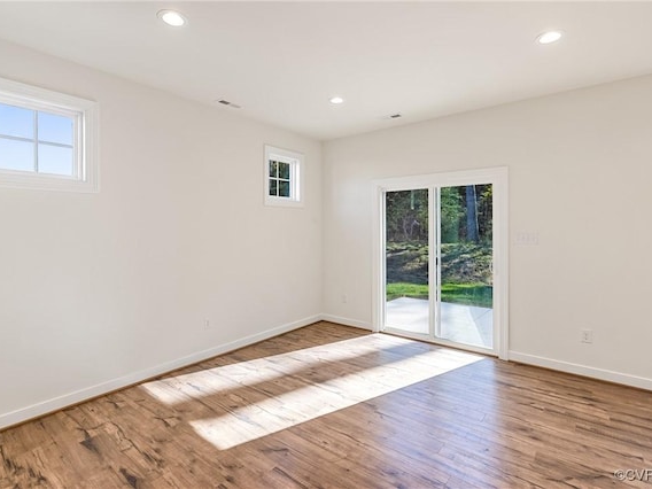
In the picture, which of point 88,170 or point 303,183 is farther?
point 303,183

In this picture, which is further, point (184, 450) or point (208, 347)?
point (208, 347)

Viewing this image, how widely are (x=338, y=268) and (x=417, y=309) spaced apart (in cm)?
132

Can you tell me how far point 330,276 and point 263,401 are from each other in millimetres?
2702

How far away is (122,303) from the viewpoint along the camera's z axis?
123 inches

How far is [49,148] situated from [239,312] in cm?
246

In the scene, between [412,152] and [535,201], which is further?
[412,152]

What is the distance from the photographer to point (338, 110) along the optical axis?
4035mm

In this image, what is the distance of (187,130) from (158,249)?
1287mm

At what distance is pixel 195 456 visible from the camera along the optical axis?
2193mm

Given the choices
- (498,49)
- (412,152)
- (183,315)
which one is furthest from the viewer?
(412,152)

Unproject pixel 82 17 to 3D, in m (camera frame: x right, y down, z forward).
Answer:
(-1.58, -1.47, 2.23)

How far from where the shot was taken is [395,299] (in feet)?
16.1

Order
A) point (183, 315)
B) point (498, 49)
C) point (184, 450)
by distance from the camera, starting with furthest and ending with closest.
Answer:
point (183, 315) → point (498, 49) → point (184, 450)

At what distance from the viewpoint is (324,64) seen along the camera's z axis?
288 cm

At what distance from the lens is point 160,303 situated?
11.2ft

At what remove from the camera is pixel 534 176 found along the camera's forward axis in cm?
367

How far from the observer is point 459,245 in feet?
13.9

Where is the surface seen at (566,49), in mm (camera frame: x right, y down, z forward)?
(1819, -1473, 2672)

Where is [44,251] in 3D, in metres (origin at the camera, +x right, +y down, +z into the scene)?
(-2.18, 0.06, 2.65)

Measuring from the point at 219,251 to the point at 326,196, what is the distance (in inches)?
81.8

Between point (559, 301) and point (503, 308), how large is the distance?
0.53 m

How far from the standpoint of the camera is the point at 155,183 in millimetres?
3354
